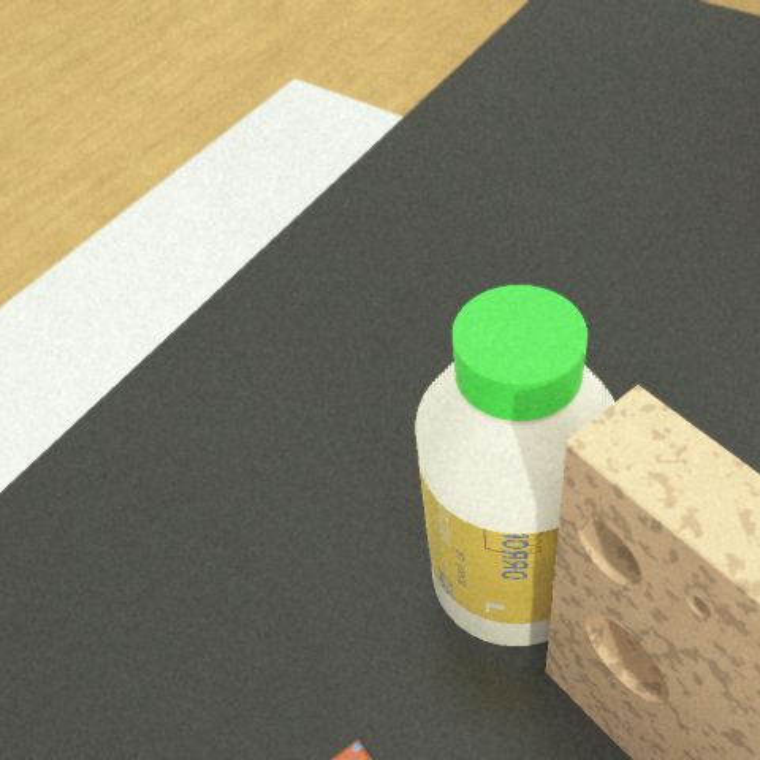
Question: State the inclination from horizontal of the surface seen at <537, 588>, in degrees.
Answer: 90 degrees

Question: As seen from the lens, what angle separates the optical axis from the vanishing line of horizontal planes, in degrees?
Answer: 50 degrees

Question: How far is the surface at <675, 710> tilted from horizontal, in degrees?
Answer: 90 degrees

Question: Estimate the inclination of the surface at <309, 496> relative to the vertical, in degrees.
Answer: 90 degrees

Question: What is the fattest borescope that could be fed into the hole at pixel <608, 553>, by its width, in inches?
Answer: 0.7 inches

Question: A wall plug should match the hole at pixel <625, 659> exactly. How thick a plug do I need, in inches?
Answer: 1.0 inches

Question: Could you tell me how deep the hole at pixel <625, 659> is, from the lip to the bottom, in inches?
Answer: 0.3 inches

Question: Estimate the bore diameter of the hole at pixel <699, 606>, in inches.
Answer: 0.2 inches

